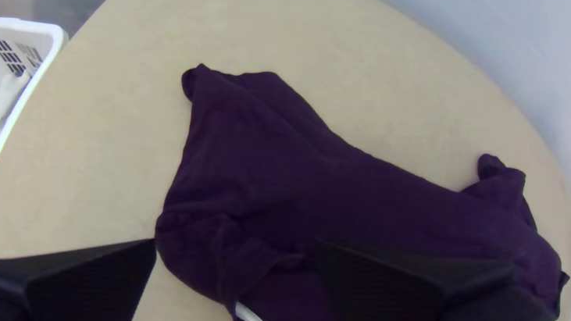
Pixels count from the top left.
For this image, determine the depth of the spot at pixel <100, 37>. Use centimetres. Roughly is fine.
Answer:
22 cm
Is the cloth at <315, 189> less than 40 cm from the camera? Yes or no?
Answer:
Yes
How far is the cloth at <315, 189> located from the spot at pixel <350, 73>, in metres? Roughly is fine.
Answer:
0.13 m
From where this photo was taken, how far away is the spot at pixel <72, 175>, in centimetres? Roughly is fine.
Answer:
17 cm
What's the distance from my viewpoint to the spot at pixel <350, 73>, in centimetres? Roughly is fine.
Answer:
26 cm
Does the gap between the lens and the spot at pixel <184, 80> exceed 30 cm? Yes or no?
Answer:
No
